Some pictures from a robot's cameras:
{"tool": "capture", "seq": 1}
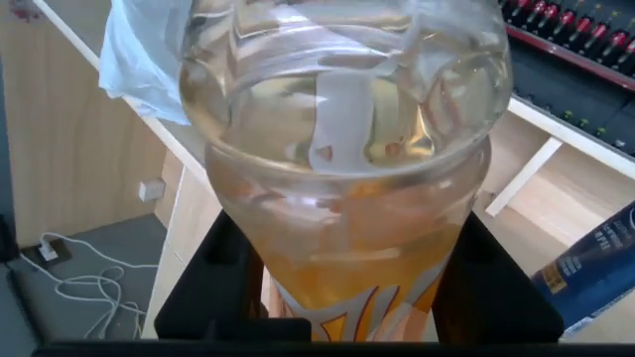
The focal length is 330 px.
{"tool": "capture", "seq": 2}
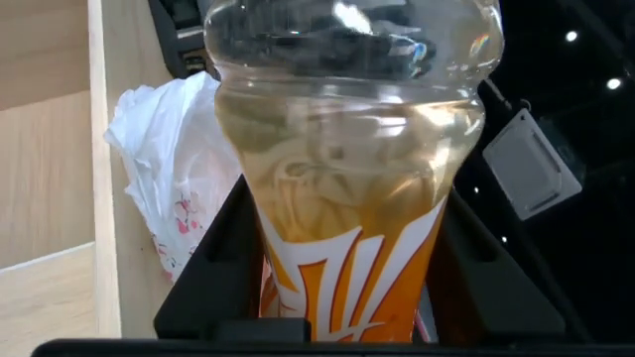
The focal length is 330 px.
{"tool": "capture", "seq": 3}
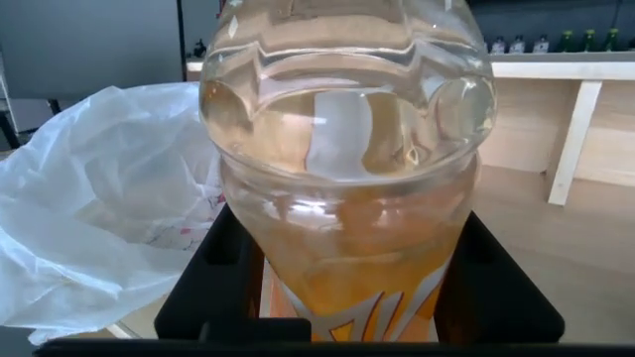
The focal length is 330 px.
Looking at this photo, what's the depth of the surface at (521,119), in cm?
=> 48.3cm
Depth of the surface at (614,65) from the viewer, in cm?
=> 32.9cm
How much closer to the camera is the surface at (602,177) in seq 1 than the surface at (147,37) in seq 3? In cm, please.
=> 20.6cm
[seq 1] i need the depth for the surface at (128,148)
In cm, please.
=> 117.5cm
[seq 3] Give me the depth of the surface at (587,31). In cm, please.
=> 144.7cm
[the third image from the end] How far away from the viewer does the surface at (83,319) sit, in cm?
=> 103.3cm
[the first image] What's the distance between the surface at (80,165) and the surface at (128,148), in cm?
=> 15.8cm
